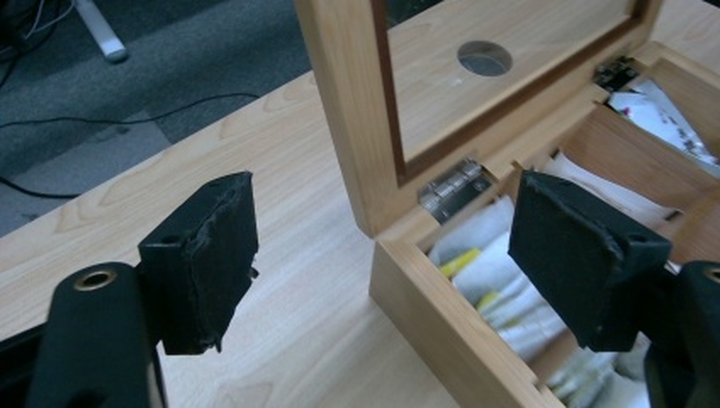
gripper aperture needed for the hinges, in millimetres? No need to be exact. The hinges: about 17 millimetres.
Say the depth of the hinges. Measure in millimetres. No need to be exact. Close to 172 millimetres.
